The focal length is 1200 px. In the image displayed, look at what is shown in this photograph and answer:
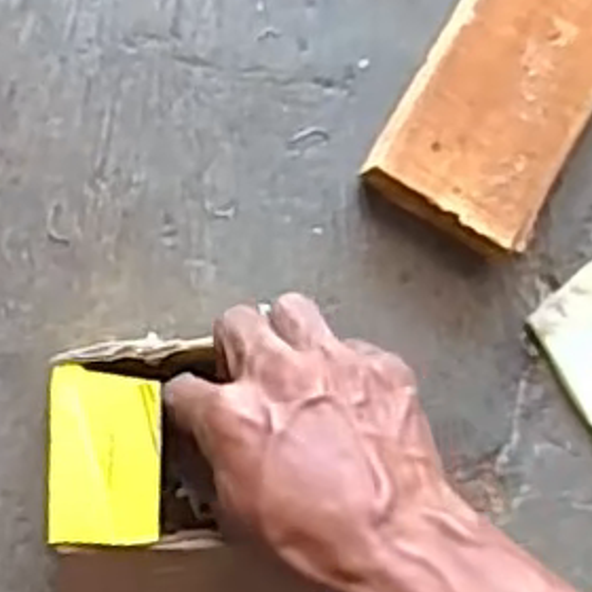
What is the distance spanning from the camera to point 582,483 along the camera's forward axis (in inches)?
23.03

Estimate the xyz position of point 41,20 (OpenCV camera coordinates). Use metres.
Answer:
(-0.119, -0.129, 0.562)

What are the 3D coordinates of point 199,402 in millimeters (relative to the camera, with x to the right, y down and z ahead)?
(-37, 41, 452)

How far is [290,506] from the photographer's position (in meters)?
0.428

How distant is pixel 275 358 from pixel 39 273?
148 millimetres

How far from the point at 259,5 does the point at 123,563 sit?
0.888 feet

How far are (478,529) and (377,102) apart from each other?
0.785 ft

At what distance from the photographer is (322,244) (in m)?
0.573

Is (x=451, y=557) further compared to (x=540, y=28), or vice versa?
(x=540, y=28)

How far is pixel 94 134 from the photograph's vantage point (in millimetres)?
560

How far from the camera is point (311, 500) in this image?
16.88 inches

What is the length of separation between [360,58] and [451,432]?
18.5cm

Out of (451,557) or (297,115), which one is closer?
(451,557)

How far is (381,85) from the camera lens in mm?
586

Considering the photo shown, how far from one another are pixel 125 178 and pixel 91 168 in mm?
16

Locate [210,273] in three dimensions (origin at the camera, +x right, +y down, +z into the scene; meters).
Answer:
(-0.040, -0.010, 0.563)

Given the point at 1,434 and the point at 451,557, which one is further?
the point at 1,434

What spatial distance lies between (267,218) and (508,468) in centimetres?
16.7

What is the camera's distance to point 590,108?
1.875ft

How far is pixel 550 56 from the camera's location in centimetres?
57.1

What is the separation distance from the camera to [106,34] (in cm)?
56.7
